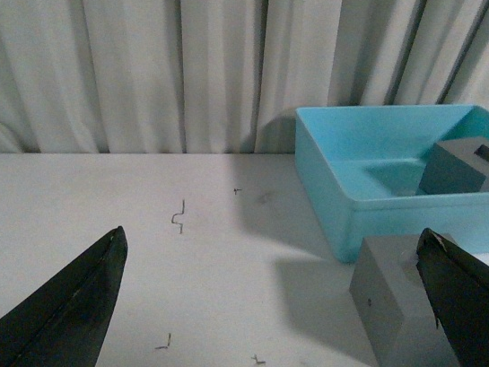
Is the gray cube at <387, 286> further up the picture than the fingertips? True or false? false
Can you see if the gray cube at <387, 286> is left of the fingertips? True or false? false
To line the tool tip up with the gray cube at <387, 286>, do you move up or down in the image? down
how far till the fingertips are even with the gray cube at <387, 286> approx. 131 mm
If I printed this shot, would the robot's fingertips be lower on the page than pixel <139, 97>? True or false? true
